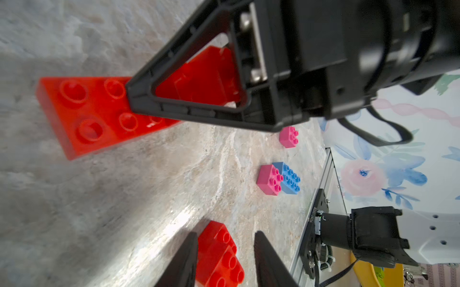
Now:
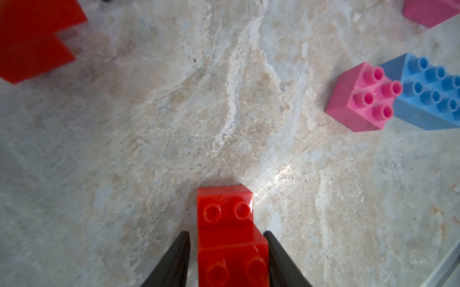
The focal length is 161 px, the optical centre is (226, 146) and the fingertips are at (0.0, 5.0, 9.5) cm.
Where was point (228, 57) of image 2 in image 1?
[221, 151]
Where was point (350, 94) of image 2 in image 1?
[268, 179]
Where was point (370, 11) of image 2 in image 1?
[270, 137]
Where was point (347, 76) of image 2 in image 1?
[266, 169]
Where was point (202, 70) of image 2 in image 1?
[209, 156]
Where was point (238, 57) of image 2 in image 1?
[225, 151]
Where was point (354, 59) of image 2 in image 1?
[265, 158]
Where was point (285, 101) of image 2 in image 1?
[242, 177]
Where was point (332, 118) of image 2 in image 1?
[258, 187]
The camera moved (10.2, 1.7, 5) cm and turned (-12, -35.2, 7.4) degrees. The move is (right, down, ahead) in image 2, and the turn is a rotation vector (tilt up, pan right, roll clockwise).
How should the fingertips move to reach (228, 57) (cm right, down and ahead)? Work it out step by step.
Same point in image 1: (221, 151)
Lens distortion: small
Corrected for the turn = (221, 151) rotated by (12, 35.2, -7.4) degrees = (332, 107)
Disparity in x = 332 - 228 = 104 px
Pixels from centre = 332 - 226 = 106 px
Depth = (focal length * move right - pixels from centre * move ahead) / disparity = (161 * 10.2 - 106 * 5) / 104 = (1642.2 - 530) / 104 = 1112.2 / 104 = 10.7 cm
Right of the camera ≈ 0.1 cm
Down from the camera ≈ -5.5 cm
Offset = (right, down, depth) - fingertips = (0.1, -5.5, 10.7) - (0.0, 5.0, 9.5) = (0.1, -10.5, 1.2) cm
Is that point where the fingertips would close? no
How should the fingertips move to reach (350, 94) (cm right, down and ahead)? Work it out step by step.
Same point in image 1: (268, 179)
Lens distortion: small
Corrected for the turn = (268, 179) rotated by (12, 35.2, -7.4) degrees = (418, 134)
Disparity in x = 418 - 350 = 68 px
Pixels from centre = 418 - 226 = 192 px
Depth = (focal length * move right - pixels from centre * move ahead) / disparity = (161 * 10.2 - 192 * 5) / 68 = (1642.2 - 960) / 68 = 682.2 / 68 = 10.0 cm
Right of the camera ≈ 7.7 cm
Down from the camera ≈ -3.0 cm
Offset = (right, down, depth) - fingertips = (7.7, -3.0, 10.0) - (0.0, 5.0, 9.5) = (7.7, -8.0, 0.5) cm
Is that point where the fingertips would close? no
